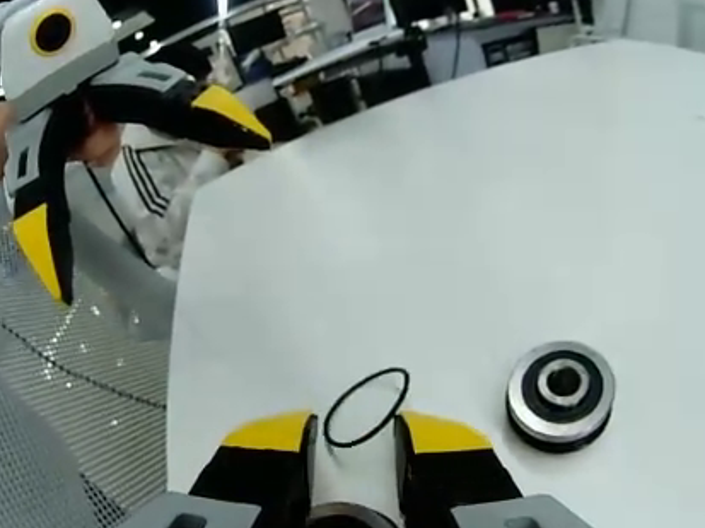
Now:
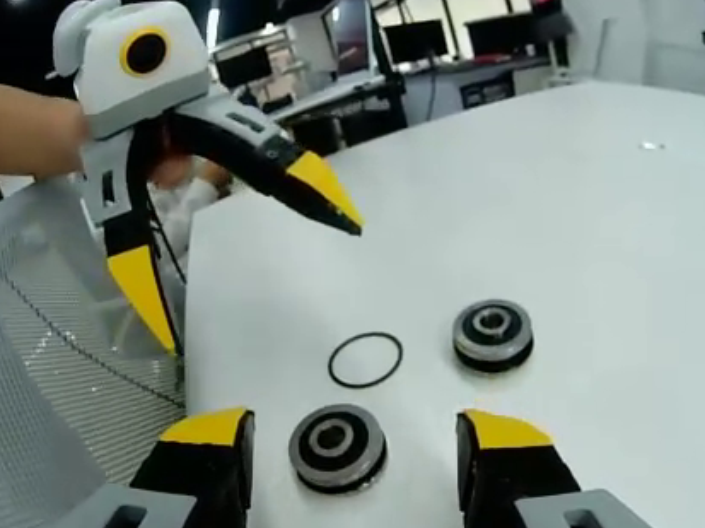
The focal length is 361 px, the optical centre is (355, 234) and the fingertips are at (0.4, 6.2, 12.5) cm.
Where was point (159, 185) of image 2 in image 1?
[92, 162]
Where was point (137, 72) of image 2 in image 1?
[47, 52]
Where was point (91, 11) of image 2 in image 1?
[16, 5]
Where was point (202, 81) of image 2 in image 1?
[111, 50]
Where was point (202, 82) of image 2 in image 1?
[112, 51]
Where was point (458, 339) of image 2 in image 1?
[512, 400]
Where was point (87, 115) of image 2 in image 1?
[10, 101]
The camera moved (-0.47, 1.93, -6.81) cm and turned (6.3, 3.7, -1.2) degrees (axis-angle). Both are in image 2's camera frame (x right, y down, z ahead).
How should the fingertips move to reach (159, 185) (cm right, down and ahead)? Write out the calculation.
Same point in image 1: (92, 162)
Lens distortion: too large to triangulate
Depth by eye ≈ 22.0 cm
Right of the camera ≈ -13.5 cm
Down from the camera ≈ -3.4 cm
Offset = (right, down, depth) - fingertips = (-13.5, -3.4, 22.0) - (0.4, 6.2, 12.5) = (-13.9, -9.6, 9.5) cm
Between the fingers? no
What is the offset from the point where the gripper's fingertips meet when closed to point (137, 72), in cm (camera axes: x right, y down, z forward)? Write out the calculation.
Same point in image 1: (47, 52)
Lens distortion: too large to triangulate
Depth by eye ≈ 14.9 cm
Right of the camera ≈ -11.4 cm
Down from the camera ≈ -8.4 cm
Offset = (right, down, depth) - fingertips = (-11.4, -8.4, 14.9) - (0.4, 6.2, 12.5) = (-11.8, -14.6, 2.4) cm
Between the fingers? no
